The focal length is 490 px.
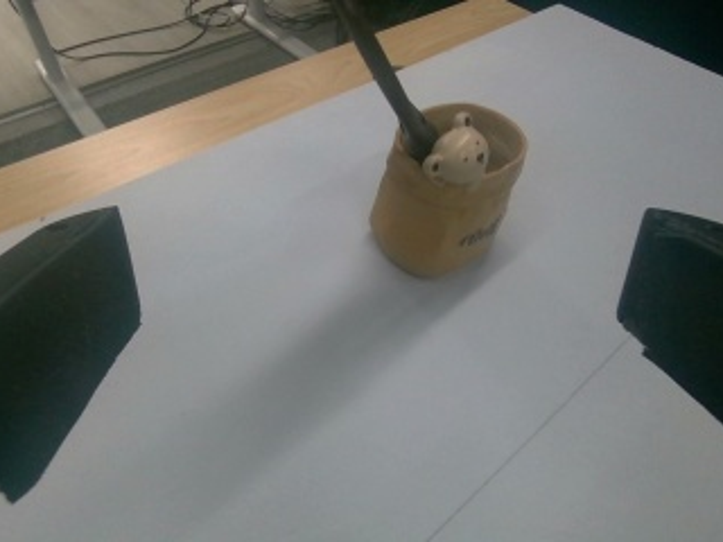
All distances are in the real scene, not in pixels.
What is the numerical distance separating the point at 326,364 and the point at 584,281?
17.6 centimetres

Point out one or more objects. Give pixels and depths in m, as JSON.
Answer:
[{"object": "small tan fabric pot", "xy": [446, 193], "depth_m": 0.256}]

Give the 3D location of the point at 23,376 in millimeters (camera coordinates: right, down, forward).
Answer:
(-43, 13, 60)

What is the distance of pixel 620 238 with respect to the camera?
0.35 metres

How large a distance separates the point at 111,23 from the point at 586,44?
181.3 cm

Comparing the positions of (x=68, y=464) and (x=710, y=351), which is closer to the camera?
(x=710, y=351)

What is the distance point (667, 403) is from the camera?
0.27 metres

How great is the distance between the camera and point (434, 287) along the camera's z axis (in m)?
0.31

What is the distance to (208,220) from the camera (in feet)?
1.08

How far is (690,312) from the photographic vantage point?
0.250 ft

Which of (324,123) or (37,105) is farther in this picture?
(37,105)

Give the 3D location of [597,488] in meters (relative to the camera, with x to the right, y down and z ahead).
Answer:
(0.113, 0.105, 0.237)

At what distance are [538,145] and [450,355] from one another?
221 mm

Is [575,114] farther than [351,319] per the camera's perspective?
Yes

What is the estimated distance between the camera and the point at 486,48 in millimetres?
505

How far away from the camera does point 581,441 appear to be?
0.25 meters

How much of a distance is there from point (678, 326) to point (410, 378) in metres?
0.20

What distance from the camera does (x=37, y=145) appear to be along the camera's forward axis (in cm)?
133.3
